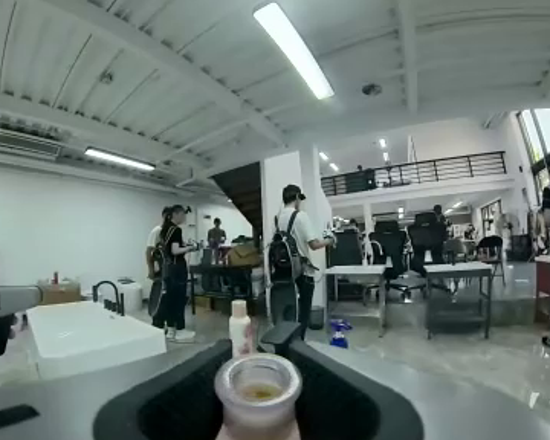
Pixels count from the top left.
**The point at (x=72, y=286) is how far from the camera in metres? Digits only.**
2.83

**Under 3.5 meters from the camera, the point at (x=294, y=17)? True or false?**
true

**Are the camera and the point at (x=184, y=124) separated by more than 1 meter? True or false?**
true

**the depth at the point at (x=309, y=38) in metres? Digits only.**
1.87

**is the point at (x=469, y=295) nearer to camera compared to the point at (x=77, y=74)
True or false?**
false

**what depth is the point at (x=430, y=332) at
Use metres. Digits only.**
2.30

